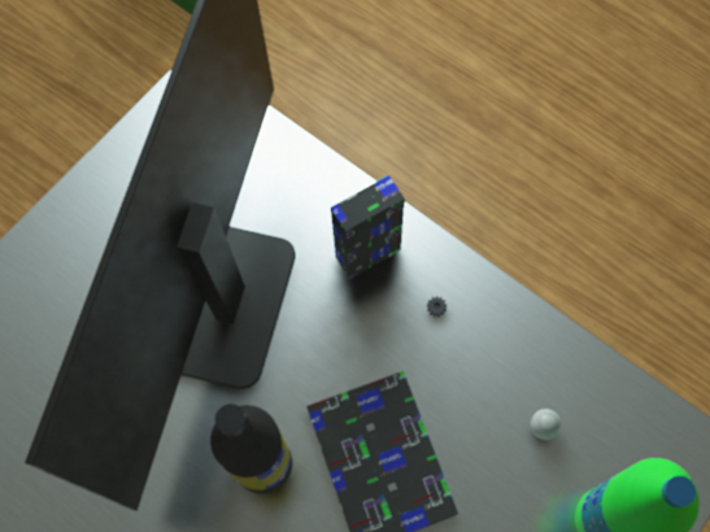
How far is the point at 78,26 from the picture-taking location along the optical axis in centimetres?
251.8

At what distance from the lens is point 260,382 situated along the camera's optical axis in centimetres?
128.4

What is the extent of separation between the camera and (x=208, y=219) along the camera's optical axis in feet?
3.483

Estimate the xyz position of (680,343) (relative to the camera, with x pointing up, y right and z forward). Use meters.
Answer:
(-0.183, 0.770, 2.192)

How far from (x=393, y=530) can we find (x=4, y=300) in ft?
2.001

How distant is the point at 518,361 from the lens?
128.5cm

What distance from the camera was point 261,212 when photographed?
1369mm

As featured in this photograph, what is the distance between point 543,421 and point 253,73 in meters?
0.578

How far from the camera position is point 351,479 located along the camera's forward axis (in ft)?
4.016

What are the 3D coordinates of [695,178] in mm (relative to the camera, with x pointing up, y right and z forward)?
(222, 859, 2339)

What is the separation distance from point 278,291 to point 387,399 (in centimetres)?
21.2

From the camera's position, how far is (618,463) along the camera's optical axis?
1234 millimetres

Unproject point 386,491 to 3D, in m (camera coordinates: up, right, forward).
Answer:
(-0.289, 0.040, 1.218)

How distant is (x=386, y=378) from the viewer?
1.269 metres

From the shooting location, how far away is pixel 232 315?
128.6 cm
